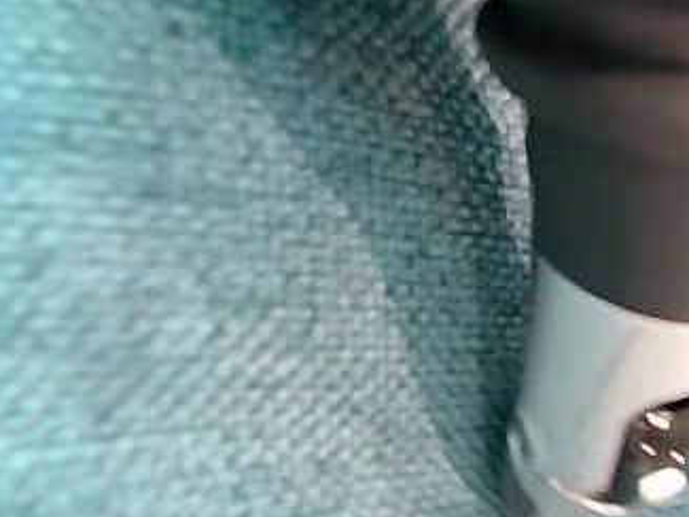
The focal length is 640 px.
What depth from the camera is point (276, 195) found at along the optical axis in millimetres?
81

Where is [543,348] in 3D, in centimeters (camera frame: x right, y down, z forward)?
(2.4, 1.1, 7.5)

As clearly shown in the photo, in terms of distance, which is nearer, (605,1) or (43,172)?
(605,1)

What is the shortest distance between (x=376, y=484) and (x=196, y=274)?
0.113ft

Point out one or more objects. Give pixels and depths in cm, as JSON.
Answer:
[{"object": "fabric", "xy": [64, 331], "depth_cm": 7.3}]

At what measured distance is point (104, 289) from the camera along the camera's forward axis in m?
0.074

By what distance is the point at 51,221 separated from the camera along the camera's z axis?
0.073m

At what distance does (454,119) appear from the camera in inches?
3.41

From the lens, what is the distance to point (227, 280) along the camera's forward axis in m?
0.079

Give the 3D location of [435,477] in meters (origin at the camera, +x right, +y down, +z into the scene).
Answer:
(0.012, 0.029, 0.085)

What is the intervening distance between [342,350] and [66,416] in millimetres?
30

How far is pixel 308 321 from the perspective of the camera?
81mm

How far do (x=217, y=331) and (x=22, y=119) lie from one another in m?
0.031

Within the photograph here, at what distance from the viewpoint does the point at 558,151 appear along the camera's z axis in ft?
0.208

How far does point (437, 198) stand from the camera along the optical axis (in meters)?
0.088

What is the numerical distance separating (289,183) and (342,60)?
0.059ft

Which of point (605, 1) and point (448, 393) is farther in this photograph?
point (448, 393)
